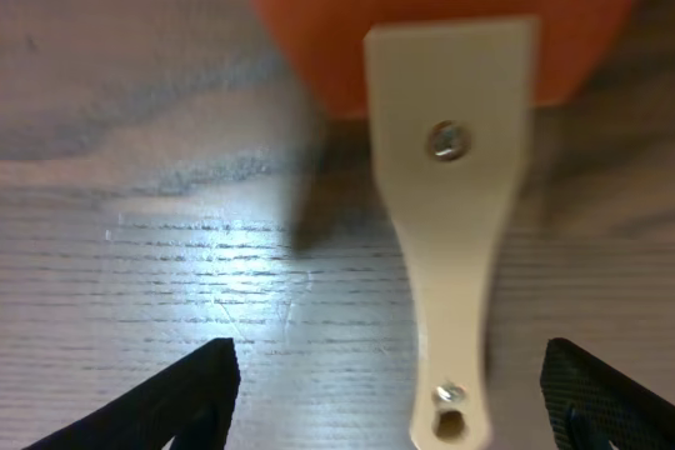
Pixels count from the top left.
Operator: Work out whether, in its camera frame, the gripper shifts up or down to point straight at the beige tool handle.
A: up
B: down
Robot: A: up
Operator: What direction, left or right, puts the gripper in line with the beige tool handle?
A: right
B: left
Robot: A: right
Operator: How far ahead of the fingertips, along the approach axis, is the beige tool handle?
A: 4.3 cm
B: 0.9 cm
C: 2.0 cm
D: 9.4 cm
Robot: B: 0.9 cm
